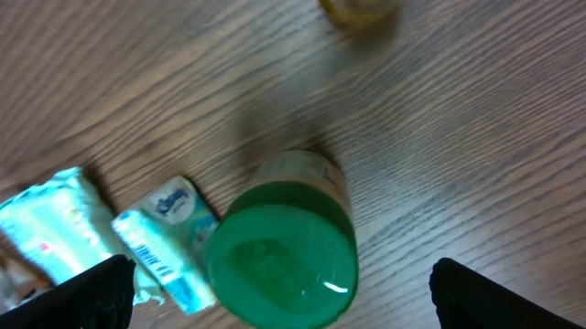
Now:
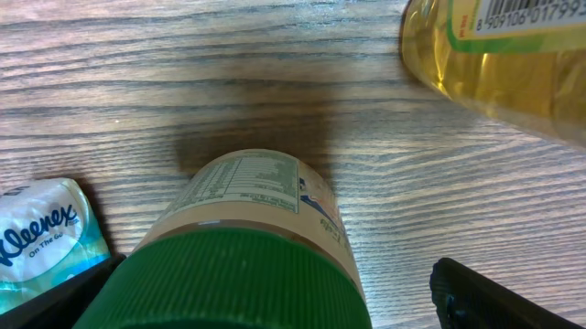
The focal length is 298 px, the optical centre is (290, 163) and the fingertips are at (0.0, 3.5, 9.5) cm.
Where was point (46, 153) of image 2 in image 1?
[161, 168]
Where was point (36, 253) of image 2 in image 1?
[176, 210]
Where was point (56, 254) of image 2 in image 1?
[186, 212]
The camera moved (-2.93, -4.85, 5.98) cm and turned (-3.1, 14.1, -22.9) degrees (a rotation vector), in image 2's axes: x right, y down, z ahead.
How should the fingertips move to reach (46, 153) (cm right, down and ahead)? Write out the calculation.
Same point in image 1: (161, 168)
Lens distortion: small
Without the rotation = (161, 168) rotated by (3.1, -14.1, 22.9) degrees = (76, 77)
Shift in y = 77 - 153 = -76 px
Pixels from centre = 77 - 163 = -86 px
Depth = (focal length * move down - pixels from centre * move ahead) / shift = (298 * (-4.85) - (-86) * 5.98) / (-76) = (-1445.3 - (-514.28)) / (-76) = -931.02 / (-76) = 12.3 cm
Right of the camera = (x - centre x) * depth / focal length = (46 - 290) * 12.3 / 298 = -10.1 cm
Down from the camera = (y - centre y) * depth / focal length = (153 - 163) * 12.3 / 298 = -0.4 cm
Offset = (right, down, depth) - fingertips = (-10.1, -0.4, 12.3) - (0.0, 3.5, 9.5) = (-10.1, -3.9, 2.8) cm
Between the fingers? no
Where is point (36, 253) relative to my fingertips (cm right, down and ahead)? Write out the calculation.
Same point in image 1: (176, 210)
Lens distortion: small
Without the rotation = (176, 210) rotated by (3.1, -14.1, 22.9) degrees = (76, 129)
Shift in y = 129 - 253 = -124 px
Pixels from centre = 129 - 163 = -34 px
Depth = (focal length * move down - pixels from centre * move ahead) / shift = (298 * (-4.85) - (-34) * 5.98) / (-124) = (-1445.3 - (-203.32)) / (-124) = -1241.98 / (-124) = 10.0 cm
Right of the camera = (x - centre x) * depth / focal length = (36 - 290) * 10.0 / 298 = -8.5 cm
Down from the camera = (y - centre y) * depth / focal length = (253 - 163) * 10.0 / 298 = 3.0 cm
Offset = (right, down, depth) - fingertips = (-8.5, 3.0, 10.0) - (0.0, 3.5, 9.5) = (-8.5, -0.5, 0.5) cm
Between the fingers? no
